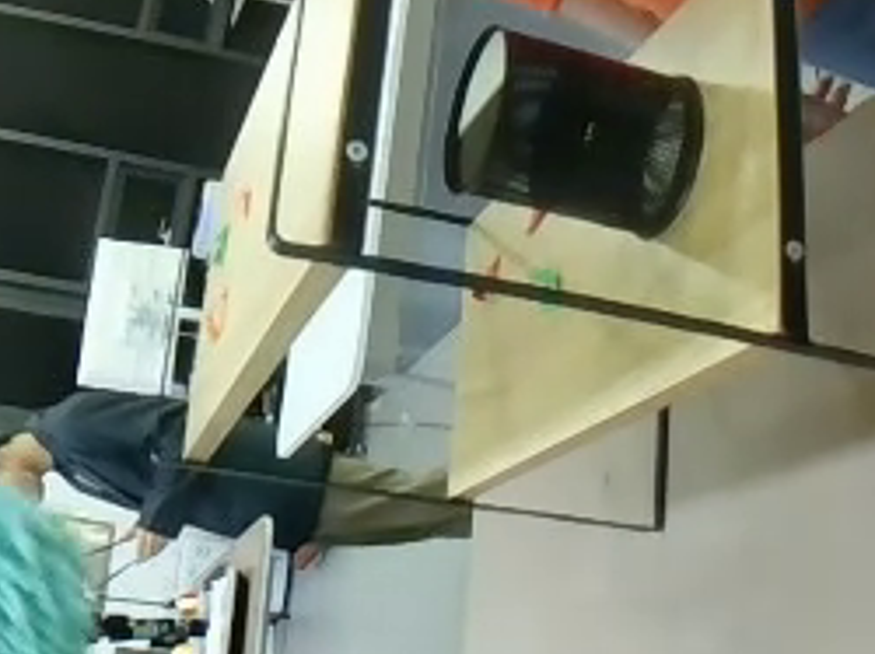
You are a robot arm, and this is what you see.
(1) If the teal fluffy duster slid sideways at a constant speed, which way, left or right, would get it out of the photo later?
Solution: right
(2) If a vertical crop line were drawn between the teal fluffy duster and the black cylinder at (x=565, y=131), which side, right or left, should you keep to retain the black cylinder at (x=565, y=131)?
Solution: right
